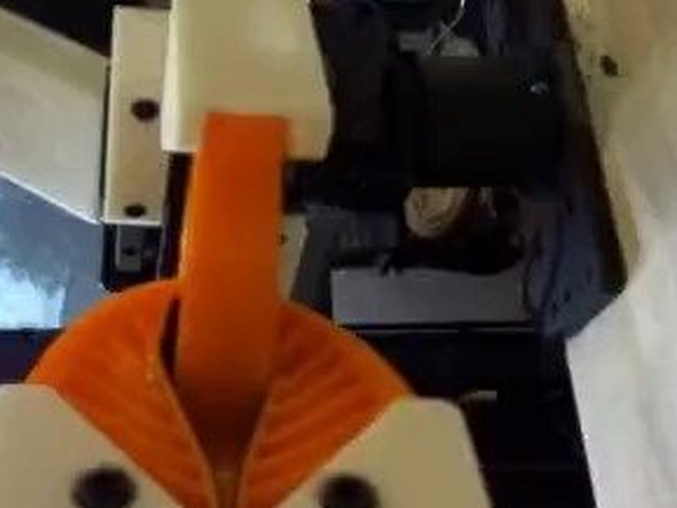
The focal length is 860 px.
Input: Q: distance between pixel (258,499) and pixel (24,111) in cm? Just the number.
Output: 18.5
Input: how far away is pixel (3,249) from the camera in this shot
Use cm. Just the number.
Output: 203.4
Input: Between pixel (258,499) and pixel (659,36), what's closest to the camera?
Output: pixel (258,499)
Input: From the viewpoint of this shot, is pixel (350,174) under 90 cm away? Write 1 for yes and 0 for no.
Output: 1
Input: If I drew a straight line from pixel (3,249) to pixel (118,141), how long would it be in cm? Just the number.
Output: 194.2
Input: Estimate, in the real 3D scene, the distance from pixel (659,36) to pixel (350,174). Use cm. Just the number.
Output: 12.7
